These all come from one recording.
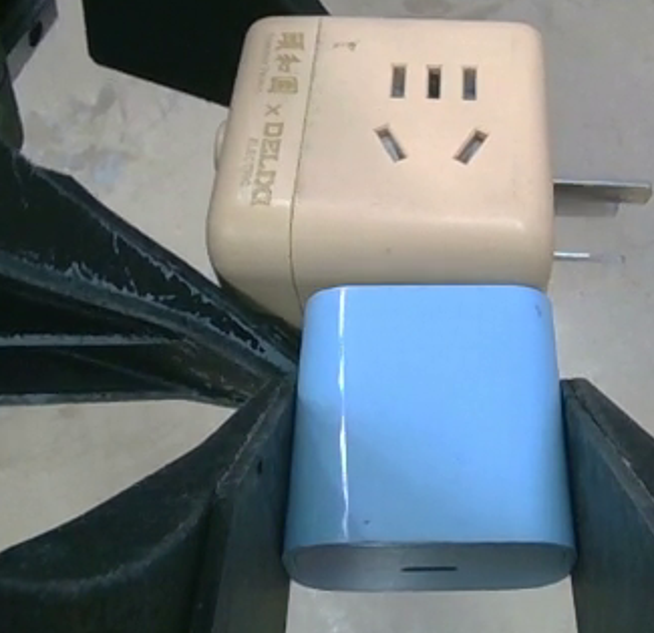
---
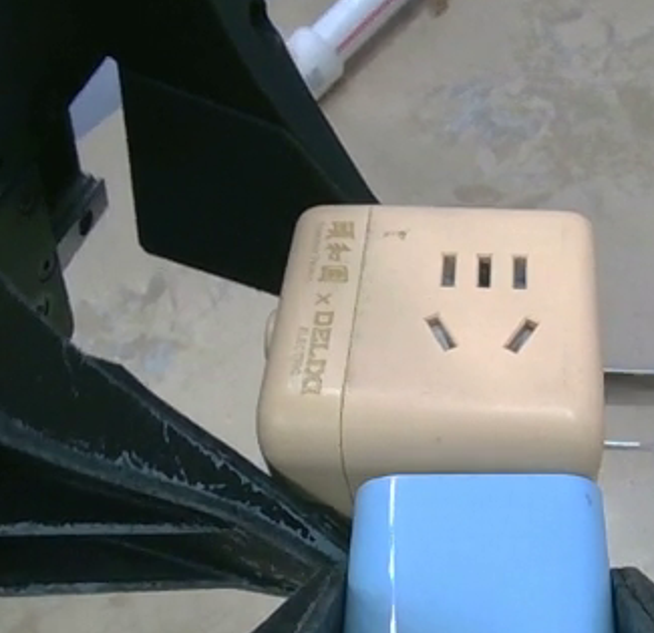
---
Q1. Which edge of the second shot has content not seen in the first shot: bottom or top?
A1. top

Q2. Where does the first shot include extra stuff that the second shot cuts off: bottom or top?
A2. bottom

